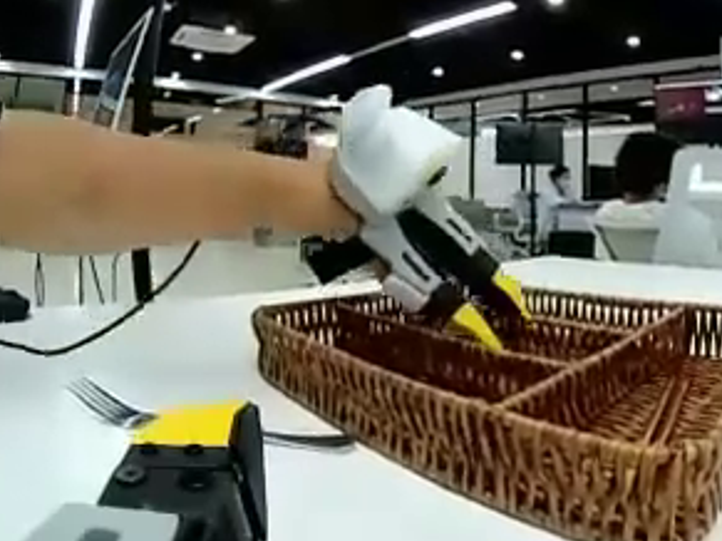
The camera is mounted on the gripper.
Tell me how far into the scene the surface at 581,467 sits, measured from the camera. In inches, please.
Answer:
7.3 inches.
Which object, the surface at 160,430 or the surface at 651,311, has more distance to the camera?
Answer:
The surface at 651,311.
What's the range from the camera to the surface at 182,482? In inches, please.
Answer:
3.5 inches.
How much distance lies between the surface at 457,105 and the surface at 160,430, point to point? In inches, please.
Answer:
227.7 inches.
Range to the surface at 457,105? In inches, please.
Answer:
215.8 inches.
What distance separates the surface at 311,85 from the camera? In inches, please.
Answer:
227.2 inches.
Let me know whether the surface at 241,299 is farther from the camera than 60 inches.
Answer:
No.
